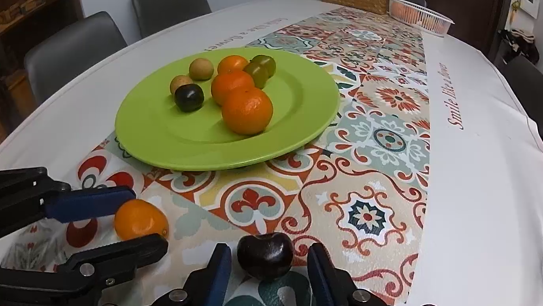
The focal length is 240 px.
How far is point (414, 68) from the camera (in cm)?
32.4
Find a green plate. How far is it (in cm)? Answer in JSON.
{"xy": [165, 137], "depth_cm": 18.8}
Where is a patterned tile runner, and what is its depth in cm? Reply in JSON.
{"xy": [352, 190], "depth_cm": 16.4}
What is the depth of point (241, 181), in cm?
16.9
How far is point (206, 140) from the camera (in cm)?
18.8
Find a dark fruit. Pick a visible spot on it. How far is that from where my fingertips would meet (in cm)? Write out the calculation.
Where the fingertips would meet: pixel (271, 250), depth ≈ 12.9 cm
Dark fruit: pixel (264, 256), depth ≈ 11.3 cm
Forward = object depth - fingertip depth = 11.3 - 12.9 = -1.6 cm
Right of the fingertips ≈ -0.3 cm
Down from the fingertips ≈ -0.1 cm
Straight-line distance = sqrt(forward^2 + right^2 + down^2) = sqrt((-1.6)^2 + (-0.3)^2 + (-0.1)^2) = 1.6 cm
